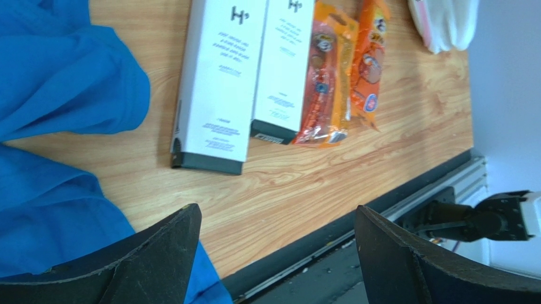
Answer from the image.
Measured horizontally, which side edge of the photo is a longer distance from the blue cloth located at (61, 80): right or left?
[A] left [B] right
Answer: B
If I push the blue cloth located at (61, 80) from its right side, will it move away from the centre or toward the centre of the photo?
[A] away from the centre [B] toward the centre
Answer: A
